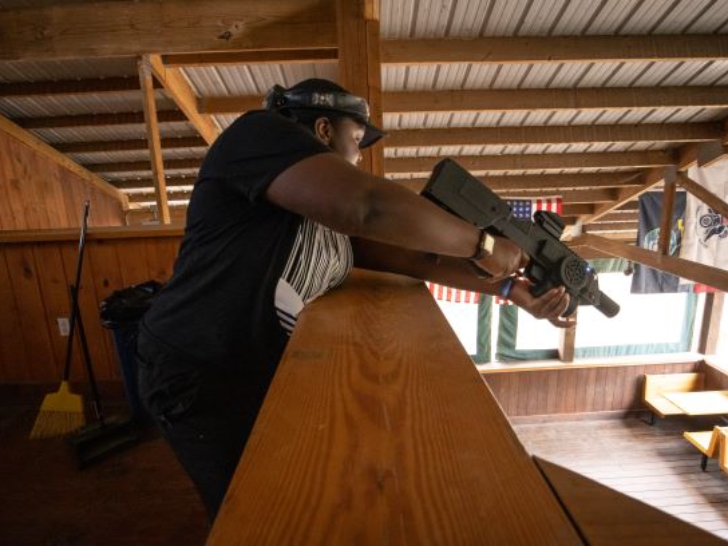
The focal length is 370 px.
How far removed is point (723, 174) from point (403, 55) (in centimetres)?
591

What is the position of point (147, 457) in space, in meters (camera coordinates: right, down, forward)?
(-1.32, 1.13, 2.27)

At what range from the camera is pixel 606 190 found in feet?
26.8

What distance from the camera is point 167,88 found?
3.93 metres

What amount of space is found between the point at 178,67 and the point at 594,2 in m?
4.26

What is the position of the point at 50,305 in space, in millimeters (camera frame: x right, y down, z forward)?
(-2344, 245, 2785)

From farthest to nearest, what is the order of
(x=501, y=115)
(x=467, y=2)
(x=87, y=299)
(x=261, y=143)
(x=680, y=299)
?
(x=680, y=299)
(x=501, y=115)
(x=467, y=2)
(x=87, y=299)
(x=261, y=143)

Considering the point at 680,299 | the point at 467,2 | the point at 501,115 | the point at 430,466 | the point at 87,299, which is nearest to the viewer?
the point at 430,466

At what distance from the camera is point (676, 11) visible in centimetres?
378

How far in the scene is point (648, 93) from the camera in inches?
196

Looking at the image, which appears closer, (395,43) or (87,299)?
(87,299)

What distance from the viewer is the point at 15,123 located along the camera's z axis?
5374 millimetres

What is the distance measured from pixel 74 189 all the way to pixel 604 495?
8.48 m

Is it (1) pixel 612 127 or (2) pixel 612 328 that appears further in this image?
(2) pixel 612 328

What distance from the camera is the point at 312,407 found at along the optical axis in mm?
483

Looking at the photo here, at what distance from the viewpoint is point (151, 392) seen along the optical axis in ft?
3.64

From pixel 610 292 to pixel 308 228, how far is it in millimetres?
9475

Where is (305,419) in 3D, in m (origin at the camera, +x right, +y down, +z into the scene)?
(-0.07, 0.18, 0.46)

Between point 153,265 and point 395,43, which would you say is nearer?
point 153,265

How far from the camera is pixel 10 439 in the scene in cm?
243

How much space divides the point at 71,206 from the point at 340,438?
8.12 meters

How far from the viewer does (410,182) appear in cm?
758

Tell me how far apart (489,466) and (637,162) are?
27.6ft
